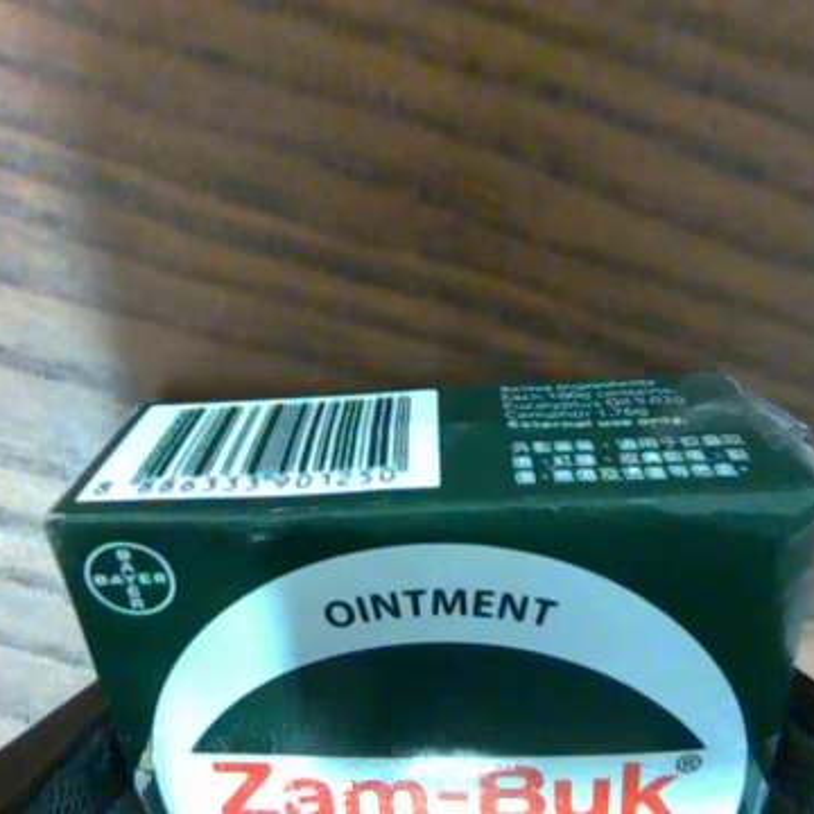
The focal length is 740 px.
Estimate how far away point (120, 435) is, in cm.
7.1
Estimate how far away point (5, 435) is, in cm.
8.5
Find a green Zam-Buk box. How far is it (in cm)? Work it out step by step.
Location: (439, 595)
Edge pixels: (71, 594), (803, 594)
Span in the image = 803 - 71 = 732 px
Physical span ≈ 6.0 cm
Depth = focal length · physical span / span in the image = 740 · 6.0 / 732 = 6.1 cm
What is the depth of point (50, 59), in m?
0.069
